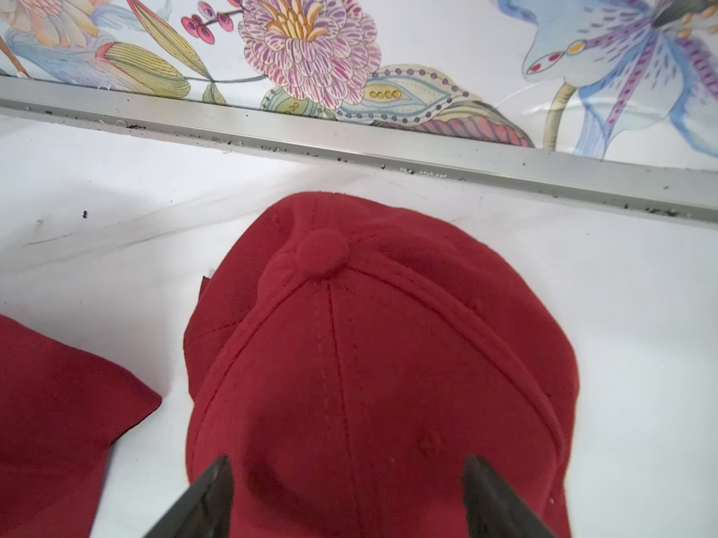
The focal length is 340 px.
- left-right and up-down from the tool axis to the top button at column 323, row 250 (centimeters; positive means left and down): 0.8, -5.2
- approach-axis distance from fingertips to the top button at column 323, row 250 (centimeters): 3.1
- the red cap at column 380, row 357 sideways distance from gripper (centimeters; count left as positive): -0.9
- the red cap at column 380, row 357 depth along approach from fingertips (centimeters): 1.5
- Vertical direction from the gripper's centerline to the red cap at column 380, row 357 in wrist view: up
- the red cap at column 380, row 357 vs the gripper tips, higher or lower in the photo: higher
